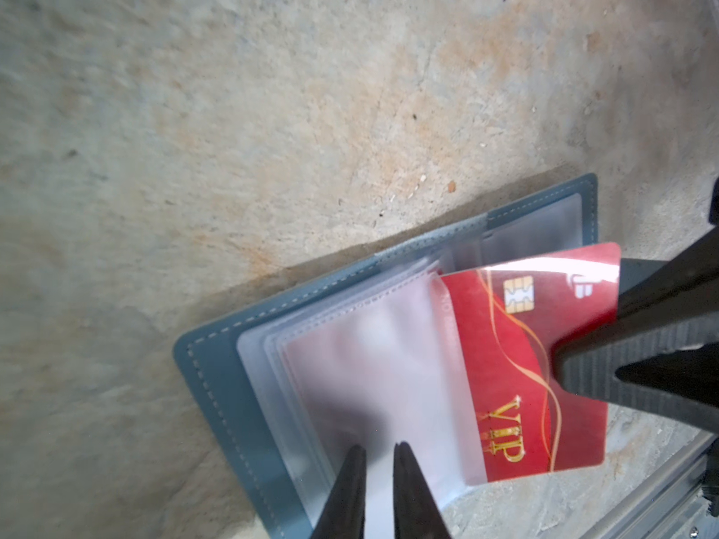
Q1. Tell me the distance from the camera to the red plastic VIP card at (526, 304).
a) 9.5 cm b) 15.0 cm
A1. a)

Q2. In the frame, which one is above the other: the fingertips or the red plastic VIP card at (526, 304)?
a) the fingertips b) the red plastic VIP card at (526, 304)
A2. b)

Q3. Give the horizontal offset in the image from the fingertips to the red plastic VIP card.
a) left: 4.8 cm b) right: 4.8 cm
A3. b)

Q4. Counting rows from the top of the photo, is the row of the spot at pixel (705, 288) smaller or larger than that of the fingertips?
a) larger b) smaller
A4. b)

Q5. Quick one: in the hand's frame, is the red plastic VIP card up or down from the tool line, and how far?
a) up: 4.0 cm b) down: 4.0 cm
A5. a)

